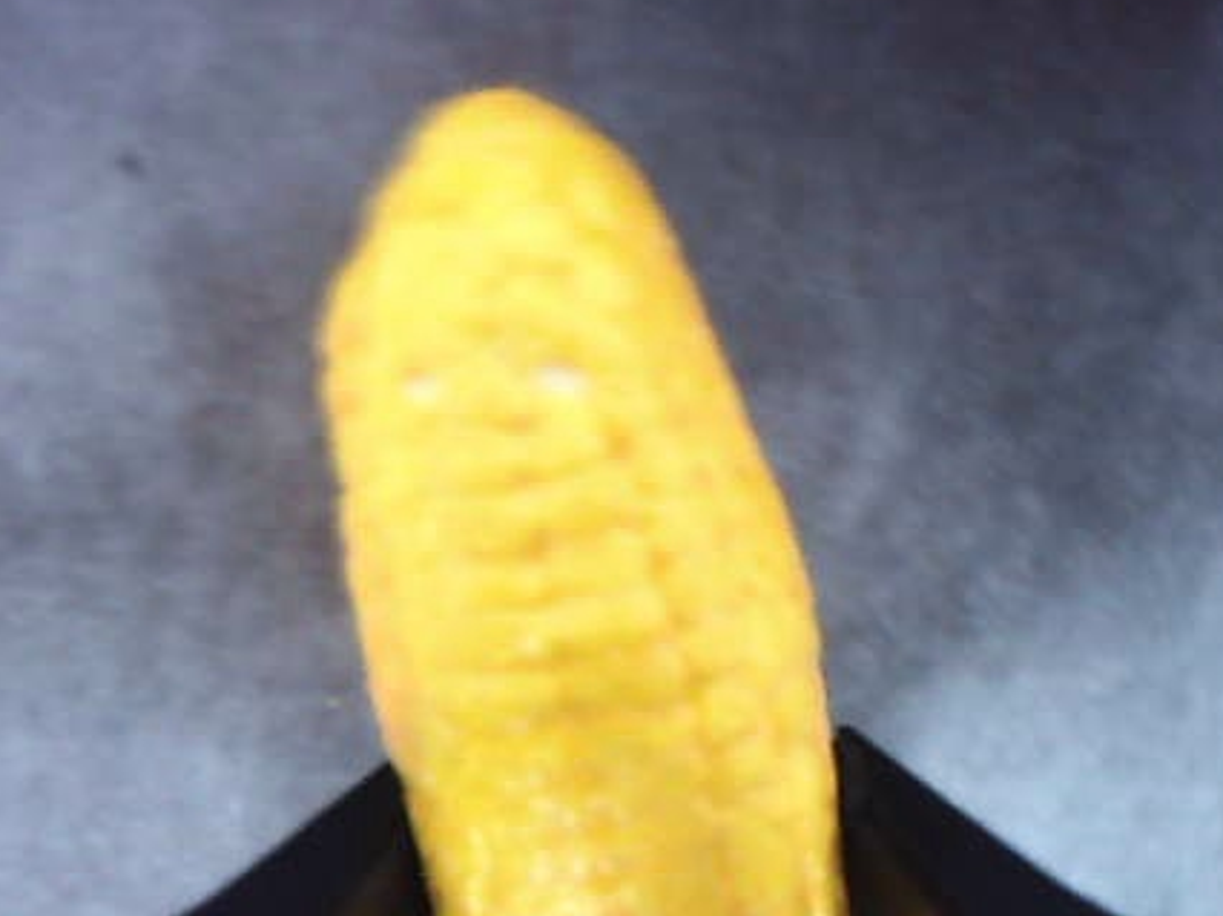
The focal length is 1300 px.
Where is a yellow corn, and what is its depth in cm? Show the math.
Pixel: (578, 569)
Edge pixels: (377, 705), (810, 616)
Size in the image = sqrt((810 - 377)**2 + (705 - 616)**2) = 442 px
Physical size ~ 3.7 cm
Distance from the camera = focal length * physical size / size in the image = 1300 * 3.7 / 442 = 10.9 cm
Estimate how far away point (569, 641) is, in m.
0.102
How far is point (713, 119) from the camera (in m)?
0.130
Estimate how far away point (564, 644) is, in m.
0.102
